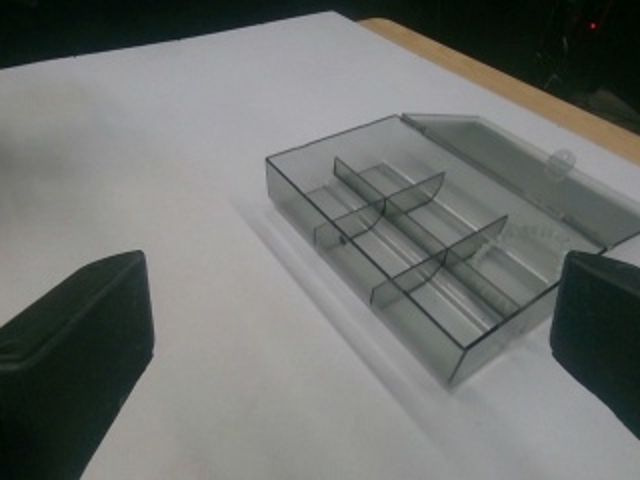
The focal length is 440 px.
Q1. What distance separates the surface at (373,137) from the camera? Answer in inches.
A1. 13.8 inches.

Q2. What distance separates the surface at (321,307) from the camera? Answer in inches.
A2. 10.5 inches.

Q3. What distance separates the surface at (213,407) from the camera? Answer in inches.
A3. 8.6 inches.

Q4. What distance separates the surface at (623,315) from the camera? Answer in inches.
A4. 2.9 inches.

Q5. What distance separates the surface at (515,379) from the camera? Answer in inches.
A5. 9.5 inches.

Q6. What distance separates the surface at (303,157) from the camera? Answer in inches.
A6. 12.5 inches.

